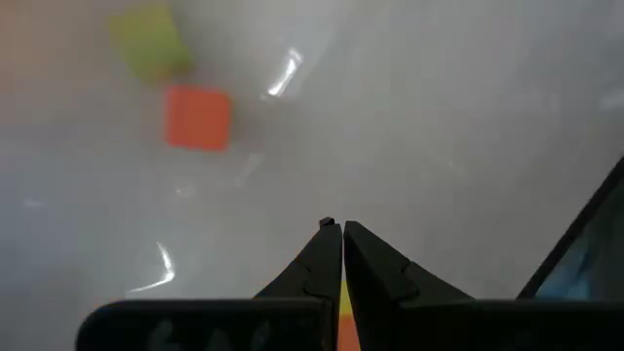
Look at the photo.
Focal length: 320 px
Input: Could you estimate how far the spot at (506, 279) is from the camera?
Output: 34.1 cm
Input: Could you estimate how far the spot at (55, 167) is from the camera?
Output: 18.2 cm
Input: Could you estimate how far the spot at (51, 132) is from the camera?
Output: 17.7 cm
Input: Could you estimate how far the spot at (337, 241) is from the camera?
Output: 8.7 cm
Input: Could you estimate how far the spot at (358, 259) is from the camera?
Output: 8.2 cm
